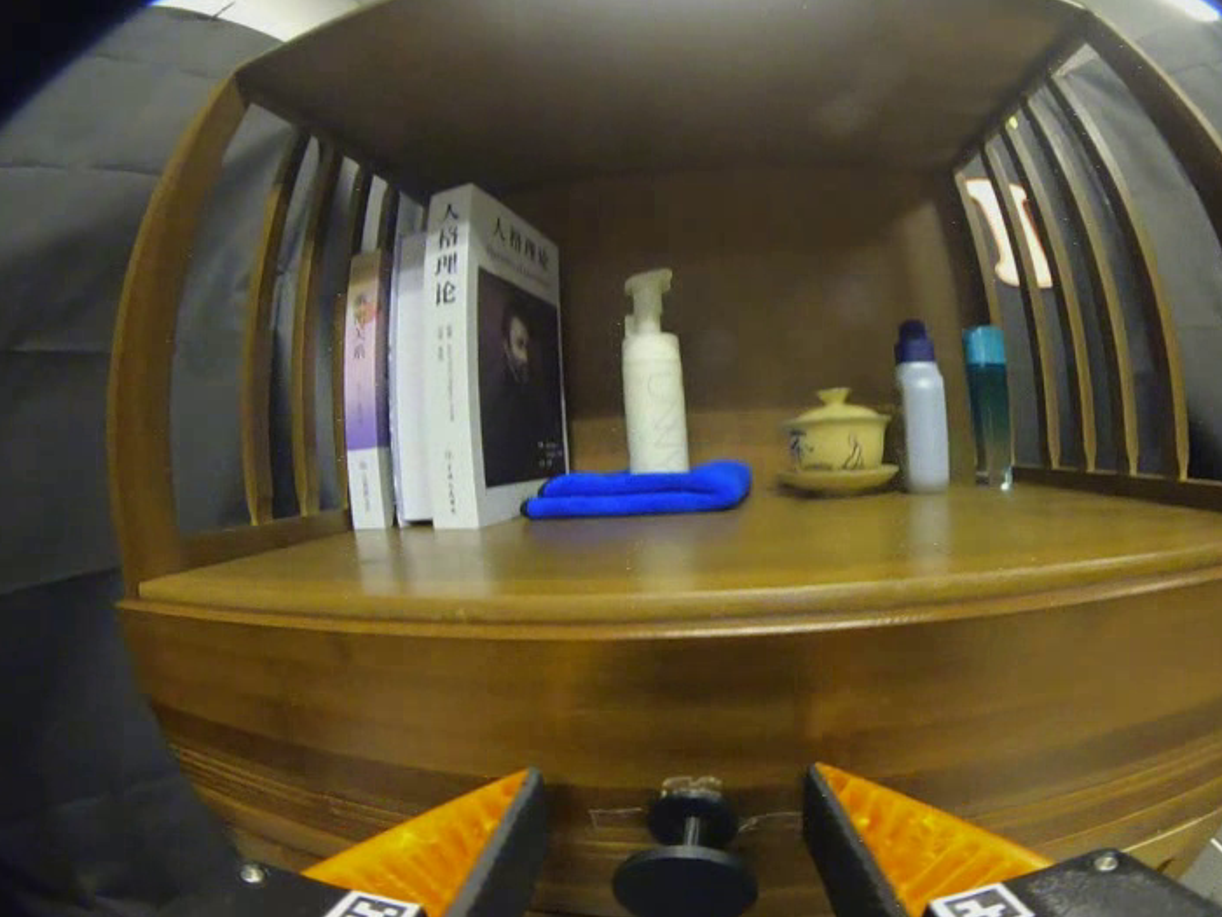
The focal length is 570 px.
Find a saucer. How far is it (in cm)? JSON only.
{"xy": [837, 479], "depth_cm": 36.2}
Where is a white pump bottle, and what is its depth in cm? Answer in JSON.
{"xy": [650, 348], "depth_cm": 38.6}
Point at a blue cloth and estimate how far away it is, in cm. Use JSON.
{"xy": [704, 488], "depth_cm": 34.0}
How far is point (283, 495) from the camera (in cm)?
30.9
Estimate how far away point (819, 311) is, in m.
0.464
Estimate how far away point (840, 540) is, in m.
0.215
